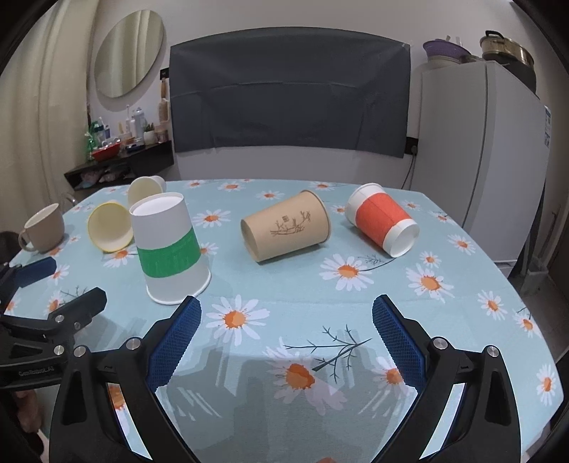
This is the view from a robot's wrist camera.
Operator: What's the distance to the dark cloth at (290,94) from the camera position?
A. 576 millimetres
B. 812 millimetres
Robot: B. 812 millimetres
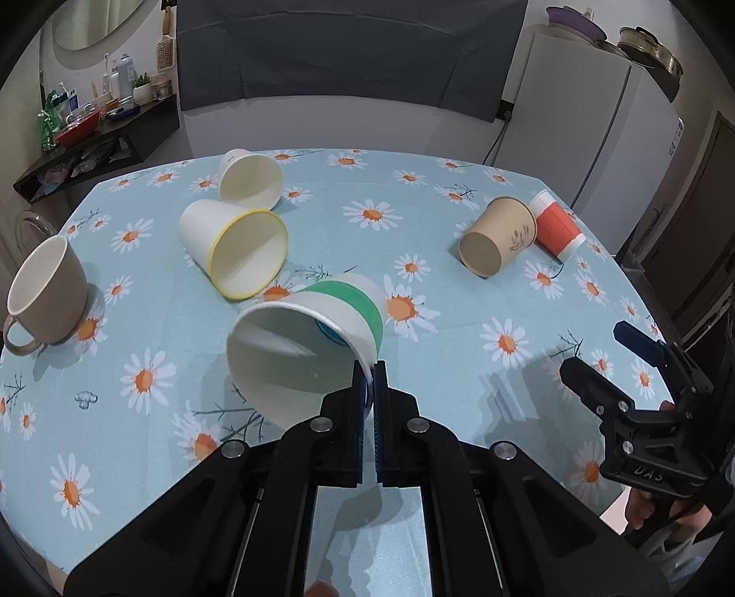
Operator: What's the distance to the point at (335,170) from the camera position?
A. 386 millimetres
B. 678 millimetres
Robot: A. 386 millimetres
